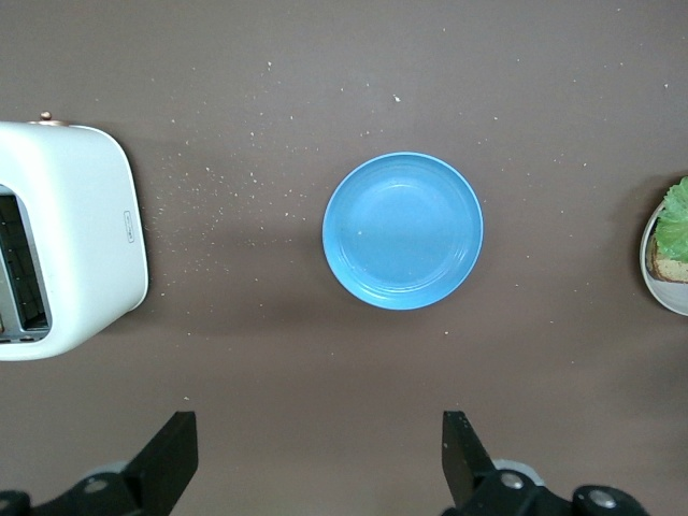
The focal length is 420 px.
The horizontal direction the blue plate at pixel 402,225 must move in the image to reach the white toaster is left.
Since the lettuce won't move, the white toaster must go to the right in the image to meet it.
